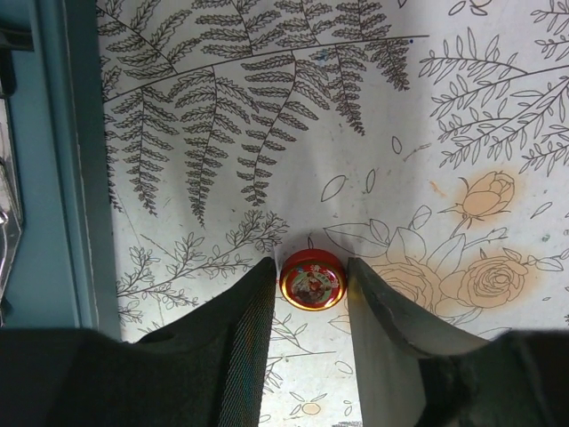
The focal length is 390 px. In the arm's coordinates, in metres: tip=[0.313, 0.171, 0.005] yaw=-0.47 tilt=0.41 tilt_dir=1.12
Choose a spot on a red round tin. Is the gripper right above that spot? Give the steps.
Red round tin: at (313, 277)
Going straight down, the gripper lands at: (311, 265)
Error right in the picture ≈ 0.001 m
Error up in the picture ≈ -0.005 m
Picture right, in the arm's axes = (cos(yaw), sin(yaw)) = (cos(-0.47), sin(-0.47)) = (0.892, -0.453)
Picture up, in the arm's axes = (-sin(yaw), cos(yaw)) = (0.453, 0.892)
Move = error right · picture right + error up · picture up = 0.001 · (0.892, -0.453) + (-0.005) · (0.453, 0.892) = (-0.001, -0.005) m
Target = tip + move = (0.313, 0.171) + (-0.001, -0.005) = (0.312, 0.166) m
Distance to move = √((-0.001)² + (-0.005)²) = 0.005 m
Lined up (within 0.02 m)? 0.005 < 0.02, so yes
